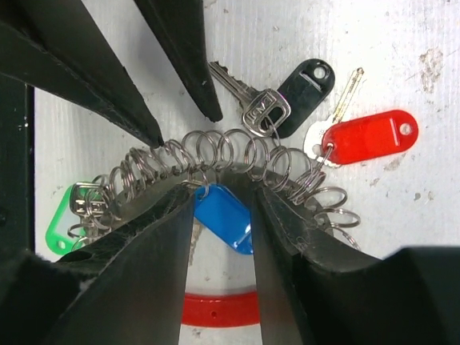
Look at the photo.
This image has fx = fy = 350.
For my lab report, what is the width of the red key @ (374, 136) (centimetres)? 2.1cm.
Please report the distance between the lens and the blue key @ (221, 212). Give it in centimetres. 18.9cm.
Figure out the length of the red key @ (374, 136). Give it in centimetres. 4.3cm.
